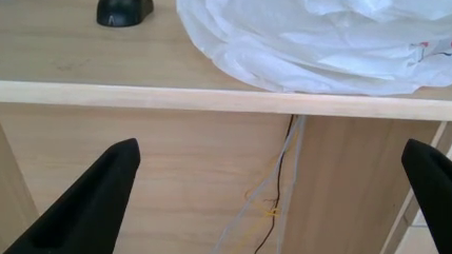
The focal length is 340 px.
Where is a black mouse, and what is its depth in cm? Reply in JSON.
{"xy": [125, 5], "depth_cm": 37.3}
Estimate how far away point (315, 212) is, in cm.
67.5
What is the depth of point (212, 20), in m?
0.301
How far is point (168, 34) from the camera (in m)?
0.358
